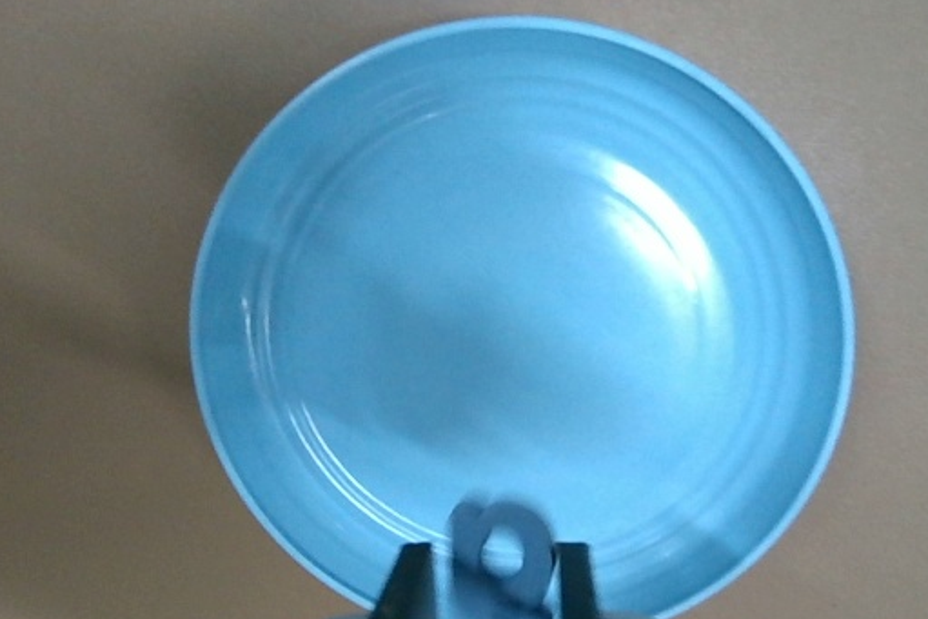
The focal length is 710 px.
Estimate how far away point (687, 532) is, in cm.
23.3
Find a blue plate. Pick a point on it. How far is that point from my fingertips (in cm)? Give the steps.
Where the fingertips would meet: at (495, 578), depth ≈ 16.4 cm
Blue plate: at (520, 264), depth ≈ 21.9 cm
Forward = object depth - fingertip depth = 21.9 - 16.4 = 5.5 cm
Right of the fingertips ≈ 0.4 cm
Down from the fingertips ≈ -7.8 cm
Straight-line distance = √(forward² + right² + down²) = √(5.5² + 0.4² + (-7.8)²) = 9.6 cm
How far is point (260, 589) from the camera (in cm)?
26.0
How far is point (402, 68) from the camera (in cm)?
19.0
